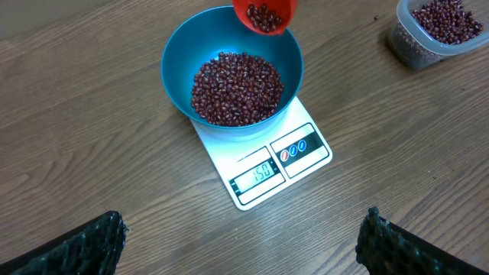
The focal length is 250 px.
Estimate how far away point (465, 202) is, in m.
0.343
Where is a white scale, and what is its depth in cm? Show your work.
Position in the image: (263, 159)
Opposite edges: (216, 167), (311, 117)
Size in pixels = sqrt((311 - 216)^2 + (167 - 117)^2) = 107 px
Physical size ≈ 15.2 cm
Distance from the camera = focal length * physical size / size in pixels = 250 * 15.2 / 107 = 35.5 cm
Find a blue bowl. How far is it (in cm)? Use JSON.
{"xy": [212, 33], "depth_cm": 34.0}
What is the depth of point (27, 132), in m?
0.371
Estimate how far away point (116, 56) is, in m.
0.415
